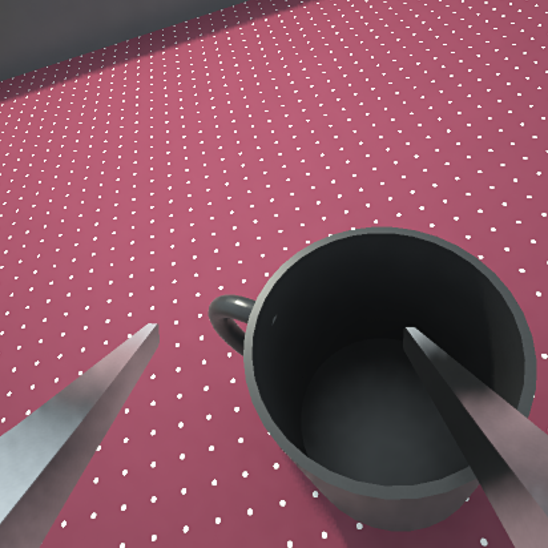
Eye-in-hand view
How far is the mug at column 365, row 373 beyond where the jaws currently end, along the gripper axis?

The mug at column 365, row 373 is 6.3 centimetres ahead.

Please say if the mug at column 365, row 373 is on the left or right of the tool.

Right, I think.

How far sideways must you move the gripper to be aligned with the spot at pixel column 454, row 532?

Around 7.3 centimetres right.

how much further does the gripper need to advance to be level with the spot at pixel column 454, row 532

About 1.0 centimetres along the axis.

